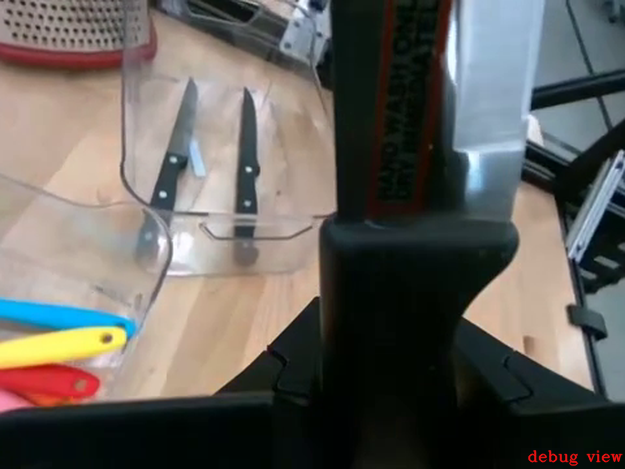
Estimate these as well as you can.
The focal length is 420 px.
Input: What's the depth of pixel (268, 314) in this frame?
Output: Roughly 350 mm.
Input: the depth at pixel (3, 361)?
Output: Roughly 240 mm.
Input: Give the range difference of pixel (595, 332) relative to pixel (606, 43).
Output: Roughly -3185 mm.
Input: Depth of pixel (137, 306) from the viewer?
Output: Roughly 318 mm.
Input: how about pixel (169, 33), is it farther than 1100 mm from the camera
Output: No.
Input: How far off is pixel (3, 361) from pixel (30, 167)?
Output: Roughly 170 mm.
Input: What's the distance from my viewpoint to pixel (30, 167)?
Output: Roughly 345 mm.
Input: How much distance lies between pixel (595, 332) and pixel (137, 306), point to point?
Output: Roughly 490 mm.
